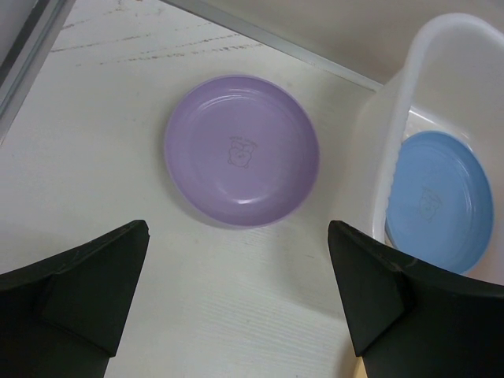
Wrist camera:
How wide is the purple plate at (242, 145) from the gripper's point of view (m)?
0.198
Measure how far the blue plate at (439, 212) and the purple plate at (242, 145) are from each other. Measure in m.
0.298
